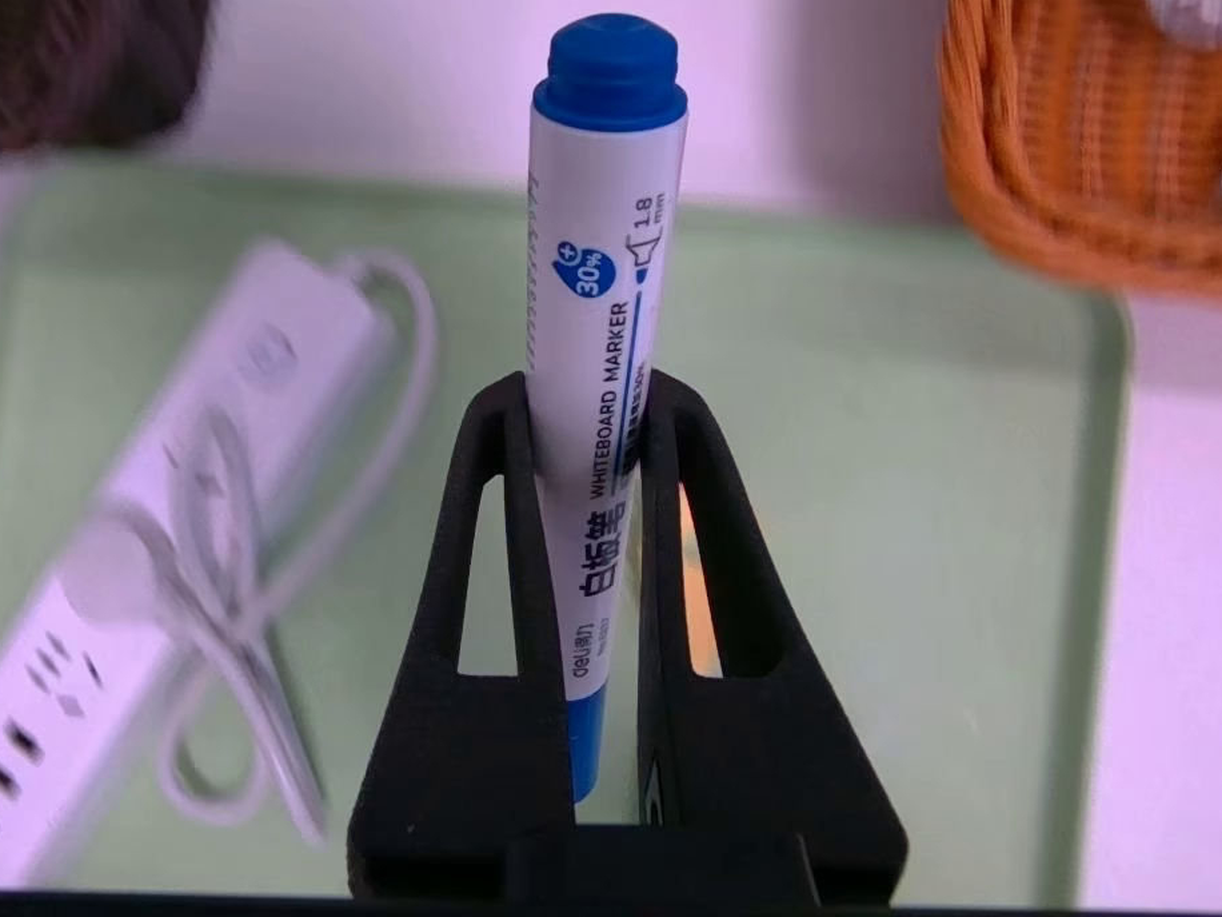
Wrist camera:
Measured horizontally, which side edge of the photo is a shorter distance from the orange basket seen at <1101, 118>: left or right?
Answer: right
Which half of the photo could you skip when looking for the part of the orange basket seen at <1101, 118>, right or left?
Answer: left
